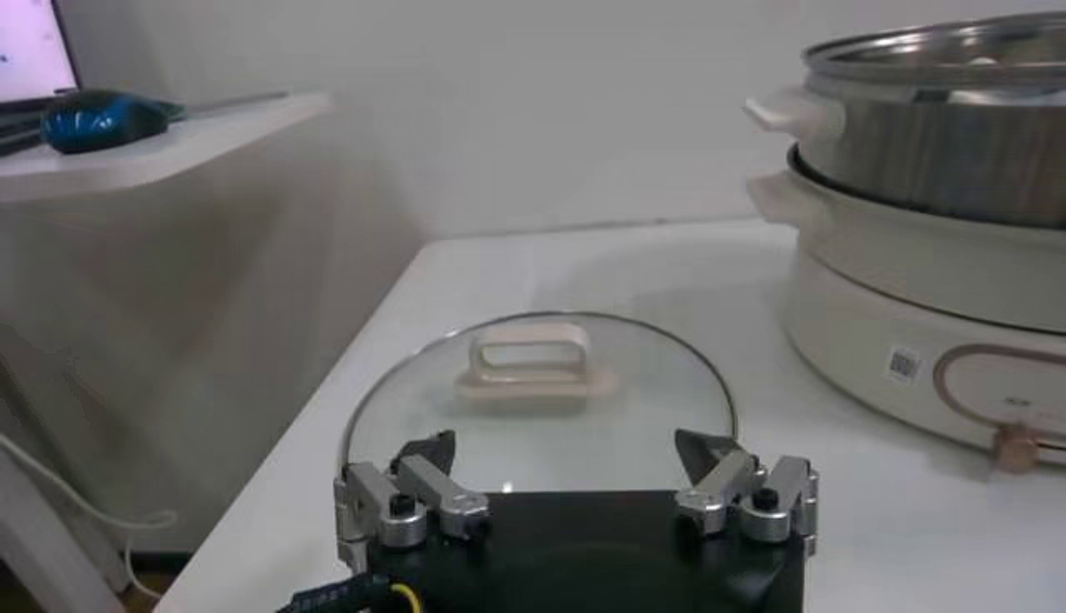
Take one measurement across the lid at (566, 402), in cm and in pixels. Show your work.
True size ≈ 28.8 cm
Edges: (362, 402), (730, 402)
Size in pixels = 730 − 362 = 368 px
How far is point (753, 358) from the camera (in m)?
0.44
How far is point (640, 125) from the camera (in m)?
0.67
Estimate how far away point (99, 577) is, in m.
0.96
